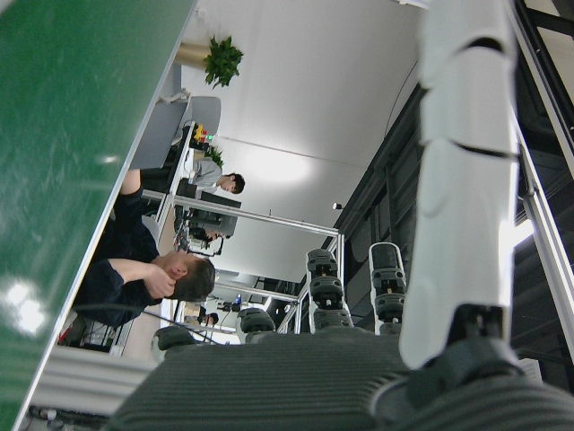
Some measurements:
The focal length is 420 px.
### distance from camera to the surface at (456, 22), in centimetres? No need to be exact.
The depth is 13 centimetres.

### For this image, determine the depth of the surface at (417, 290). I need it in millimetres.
Depth: 107 millimetres.

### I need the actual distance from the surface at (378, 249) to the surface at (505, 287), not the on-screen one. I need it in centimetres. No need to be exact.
Close to 19 centimetres.

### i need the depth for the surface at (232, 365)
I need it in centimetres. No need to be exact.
11 centimetres or so.

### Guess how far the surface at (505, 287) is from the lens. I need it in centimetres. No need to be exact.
It's about 10 centimetres away.

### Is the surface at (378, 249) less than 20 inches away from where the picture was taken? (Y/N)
Y.

